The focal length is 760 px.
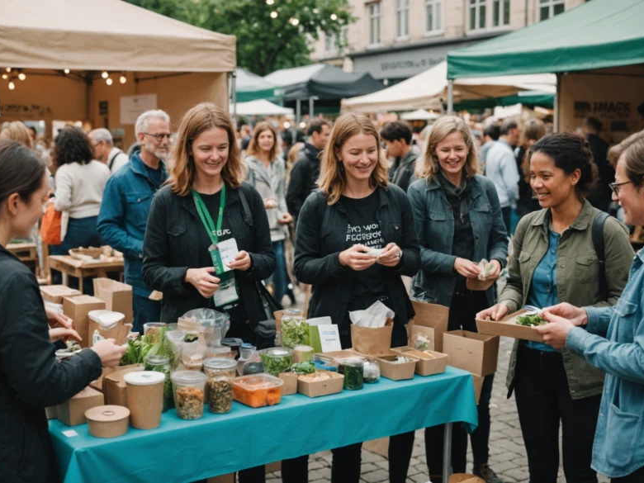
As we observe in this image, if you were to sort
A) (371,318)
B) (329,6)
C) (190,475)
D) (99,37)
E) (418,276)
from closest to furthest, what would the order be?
(190,475) → (371,318) → (418,276) → (99,37) → (329,6)

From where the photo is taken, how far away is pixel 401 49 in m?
28.9

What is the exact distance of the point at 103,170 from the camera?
20.9 ft

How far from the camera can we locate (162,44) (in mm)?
6294

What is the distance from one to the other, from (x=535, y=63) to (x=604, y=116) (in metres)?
2.22

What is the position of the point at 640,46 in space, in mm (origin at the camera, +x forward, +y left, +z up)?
(6001, -2491, 1526)

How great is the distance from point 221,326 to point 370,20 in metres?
30.1

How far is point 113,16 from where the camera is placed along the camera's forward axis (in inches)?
254

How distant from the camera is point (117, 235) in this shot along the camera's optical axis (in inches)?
178

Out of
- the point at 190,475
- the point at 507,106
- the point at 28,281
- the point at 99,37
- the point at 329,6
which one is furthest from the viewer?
the point at 329,6

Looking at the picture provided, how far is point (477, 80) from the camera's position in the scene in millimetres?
10586

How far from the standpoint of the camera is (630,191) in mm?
2247

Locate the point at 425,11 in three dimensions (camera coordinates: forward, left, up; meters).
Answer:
(27.59, -3.74, 8.33)

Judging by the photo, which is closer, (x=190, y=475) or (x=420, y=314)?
(x=190, y=475)

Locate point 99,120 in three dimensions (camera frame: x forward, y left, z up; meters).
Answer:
(10.30, 3.03, 1.64)

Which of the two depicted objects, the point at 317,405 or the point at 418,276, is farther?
the point at 418,276

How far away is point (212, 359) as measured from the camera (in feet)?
8.62

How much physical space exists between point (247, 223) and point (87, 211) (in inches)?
134

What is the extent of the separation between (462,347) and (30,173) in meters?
1.92

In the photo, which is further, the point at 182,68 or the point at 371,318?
the point at 182,68

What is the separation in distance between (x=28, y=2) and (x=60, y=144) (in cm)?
119

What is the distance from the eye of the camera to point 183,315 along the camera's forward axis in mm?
2977

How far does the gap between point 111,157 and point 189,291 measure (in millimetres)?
4285
